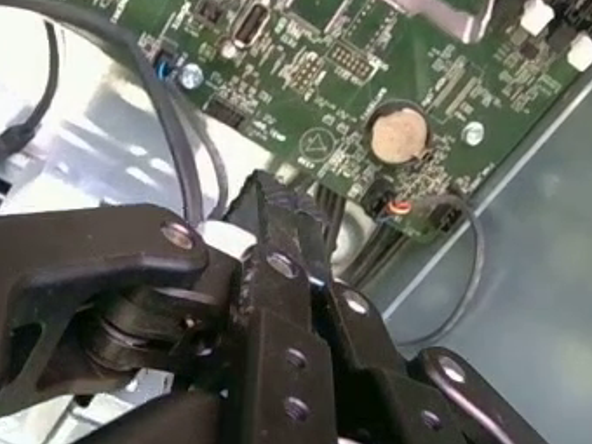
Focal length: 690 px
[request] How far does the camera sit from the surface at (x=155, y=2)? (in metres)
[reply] About 0.222 m from the camera.
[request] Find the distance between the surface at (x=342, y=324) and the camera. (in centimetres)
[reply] Looks like 12.3 cm.
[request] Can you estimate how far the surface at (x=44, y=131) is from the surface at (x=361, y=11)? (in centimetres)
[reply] 12.0 cm or so.
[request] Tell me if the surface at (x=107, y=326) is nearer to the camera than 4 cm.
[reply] nope
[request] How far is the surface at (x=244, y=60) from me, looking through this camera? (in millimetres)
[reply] Roughly 233 mm.
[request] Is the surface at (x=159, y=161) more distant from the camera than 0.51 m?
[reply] nope
